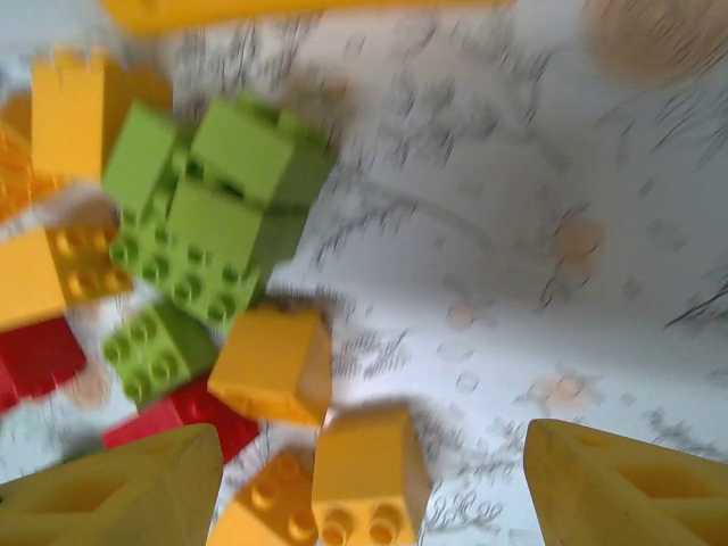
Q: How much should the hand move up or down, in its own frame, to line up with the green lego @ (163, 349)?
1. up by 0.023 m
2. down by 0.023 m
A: 2.
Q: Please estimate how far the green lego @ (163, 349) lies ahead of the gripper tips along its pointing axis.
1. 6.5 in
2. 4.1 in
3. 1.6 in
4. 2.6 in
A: 4.
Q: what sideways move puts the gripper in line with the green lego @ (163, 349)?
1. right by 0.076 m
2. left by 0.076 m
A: 2.
